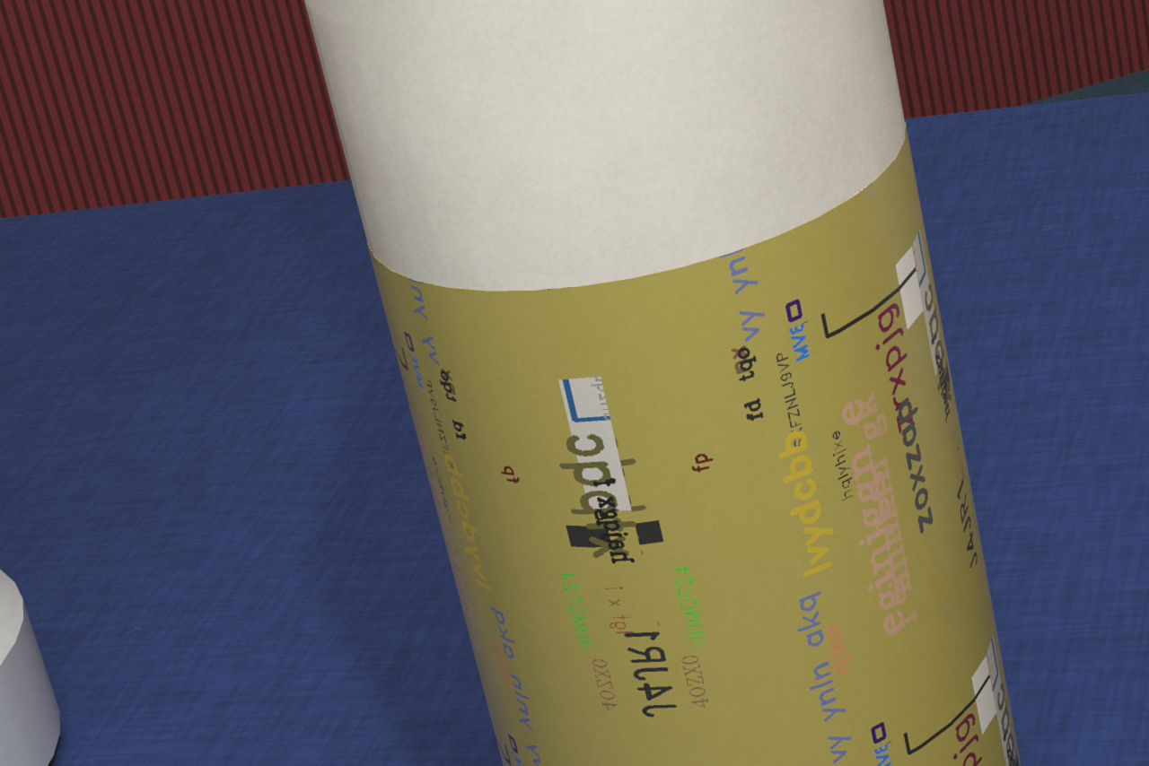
From where the picture was taken, point 556,233 is about 375 millimetres away.
In the real scene, point 975,377 and point 899,36 are separated by 2610 millimetres, point to point.
From the lens, point 975,377 is about 685 millimetres away.
Judging by eye, point 899,36 is 3254 millimetres from the camera.
The range from the camera to point 820,728 is 405 millimetres.
